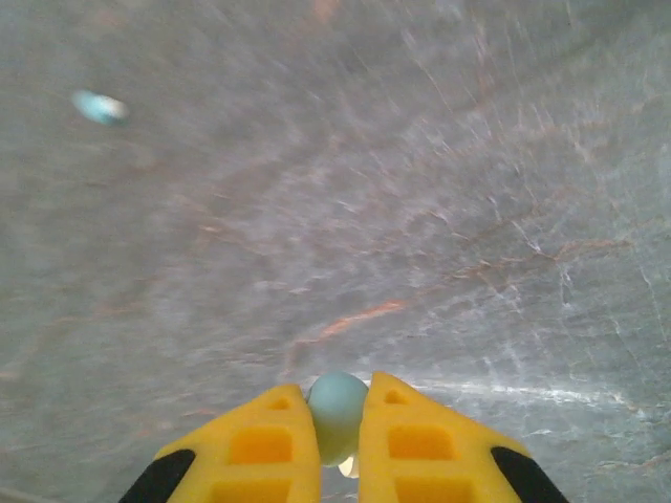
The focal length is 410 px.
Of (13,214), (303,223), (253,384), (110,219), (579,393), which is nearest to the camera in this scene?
(579,393)

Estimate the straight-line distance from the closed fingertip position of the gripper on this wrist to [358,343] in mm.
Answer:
148

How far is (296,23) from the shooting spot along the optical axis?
22.7cm

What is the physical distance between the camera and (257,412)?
7.5 cm

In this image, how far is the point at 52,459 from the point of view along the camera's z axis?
371mm

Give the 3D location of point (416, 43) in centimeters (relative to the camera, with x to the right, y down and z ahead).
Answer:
(3.9, -10.3, 20.5)

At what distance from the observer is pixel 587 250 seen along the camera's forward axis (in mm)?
189

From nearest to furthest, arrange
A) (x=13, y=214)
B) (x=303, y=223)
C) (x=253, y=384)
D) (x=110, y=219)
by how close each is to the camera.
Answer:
(x=303, y=223)
(x=253, y=384)
(x=110, y=219)
(x=13, y=214)

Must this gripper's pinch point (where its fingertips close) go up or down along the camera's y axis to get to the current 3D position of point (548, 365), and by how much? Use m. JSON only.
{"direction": "down", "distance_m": 0.023}

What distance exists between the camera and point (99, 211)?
12.00 inches

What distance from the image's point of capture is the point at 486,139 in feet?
0.653

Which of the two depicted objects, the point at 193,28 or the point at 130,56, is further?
the point at 130,56

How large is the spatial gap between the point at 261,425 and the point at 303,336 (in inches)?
7.24

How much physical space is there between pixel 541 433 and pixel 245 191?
0.697 ft

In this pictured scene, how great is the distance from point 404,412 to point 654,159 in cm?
17.4

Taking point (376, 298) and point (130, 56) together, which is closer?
point (376, 298)

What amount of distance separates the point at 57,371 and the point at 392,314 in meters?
0.307

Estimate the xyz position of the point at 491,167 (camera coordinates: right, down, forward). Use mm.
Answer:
(74, -40, 200)

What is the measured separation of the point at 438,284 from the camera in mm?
217

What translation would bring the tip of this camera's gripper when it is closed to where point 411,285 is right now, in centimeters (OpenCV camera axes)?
(3.9, -1.5, 13.0)

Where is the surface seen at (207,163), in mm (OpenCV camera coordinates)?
(-85, -54, 262)

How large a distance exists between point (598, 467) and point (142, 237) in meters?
0.307

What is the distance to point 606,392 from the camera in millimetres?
194

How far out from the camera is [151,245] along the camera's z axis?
0.950 ft

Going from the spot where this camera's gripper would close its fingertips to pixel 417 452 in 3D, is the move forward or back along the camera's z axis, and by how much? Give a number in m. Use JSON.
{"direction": "back", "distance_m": 0.021}

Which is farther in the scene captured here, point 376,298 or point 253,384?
point 253,384

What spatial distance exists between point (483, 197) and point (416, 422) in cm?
15.4
